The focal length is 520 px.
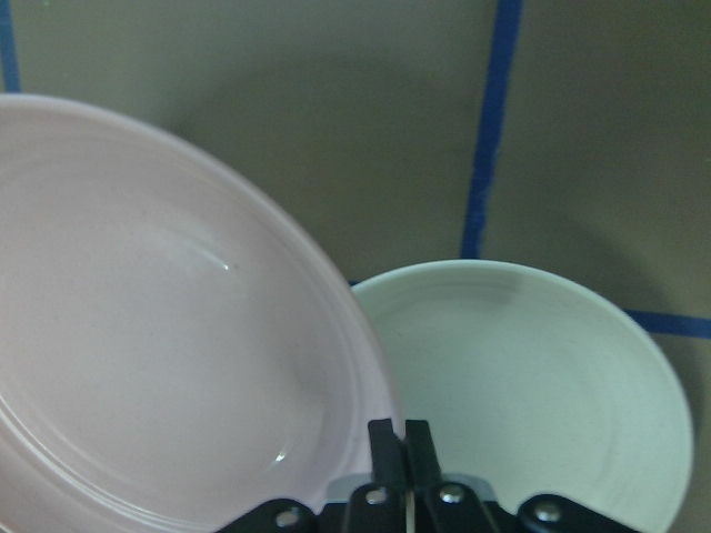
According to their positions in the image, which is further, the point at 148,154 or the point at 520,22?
the point at 520,22

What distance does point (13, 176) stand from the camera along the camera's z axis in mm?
159

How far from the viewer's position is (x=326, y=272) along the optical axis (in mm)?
150

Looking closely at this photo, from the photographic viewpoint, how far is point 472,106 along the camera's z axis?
214 millimetres

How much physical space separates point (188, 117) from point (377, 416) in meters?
0.165

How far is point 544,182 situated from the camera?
218 millimetres

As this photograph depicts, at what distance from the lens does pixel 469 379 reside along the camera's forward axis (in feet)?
0.807

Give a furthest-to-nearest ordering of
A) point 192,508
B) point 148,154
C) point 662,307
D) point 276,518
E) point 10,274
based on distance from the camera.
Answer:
point 662,307 > point 192,508 > point 10,274 > point 148,154 > point 276,518

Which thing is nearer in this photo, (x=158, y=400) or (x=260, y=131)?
(x=158, y=400)

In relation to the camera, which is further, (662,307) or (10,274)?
(662,307)

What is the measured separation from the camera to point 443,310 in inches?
9.23

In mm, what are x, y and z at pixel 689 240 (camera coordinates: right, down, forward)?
(138, -12, 214)

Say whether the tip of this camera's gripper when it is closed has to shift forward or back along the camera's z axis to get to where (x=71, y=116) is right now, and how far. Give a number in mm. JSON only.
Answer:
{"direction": "back", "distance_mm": 21}

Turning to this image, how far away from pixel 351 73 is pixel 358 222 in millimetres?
65

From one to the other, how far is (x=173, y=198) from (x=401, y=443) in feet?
0.321

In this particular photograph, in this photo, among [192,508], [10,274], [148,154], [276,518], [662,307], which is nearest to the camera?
[276,518]

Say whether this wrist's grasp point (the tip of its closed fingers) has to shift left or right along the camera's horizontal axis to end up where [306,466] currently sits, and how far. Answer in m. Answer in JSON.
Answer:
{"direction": "left", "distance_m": 0.031}

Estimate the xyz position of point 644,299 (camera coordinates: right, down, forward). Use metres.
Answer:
(0.126, 0.013, 0.226)

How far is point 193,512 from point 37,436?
2.84 inches

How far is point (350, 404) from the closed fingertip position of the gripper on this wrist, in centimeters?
2.2

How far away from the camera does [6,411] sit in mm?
208

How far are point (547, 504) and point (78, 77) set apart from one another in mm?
263

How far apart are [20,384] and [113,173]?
0.109 meters

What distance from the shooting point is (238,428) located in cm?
18.9

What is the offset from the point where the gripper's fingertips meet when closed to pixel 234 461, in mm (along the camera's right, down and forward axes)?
(-59, 15, 34)

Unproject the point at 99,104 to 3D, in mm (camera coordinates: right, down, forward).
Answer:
(-125, -79, 248)

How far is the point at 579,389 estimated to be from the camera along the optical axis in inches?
9.52
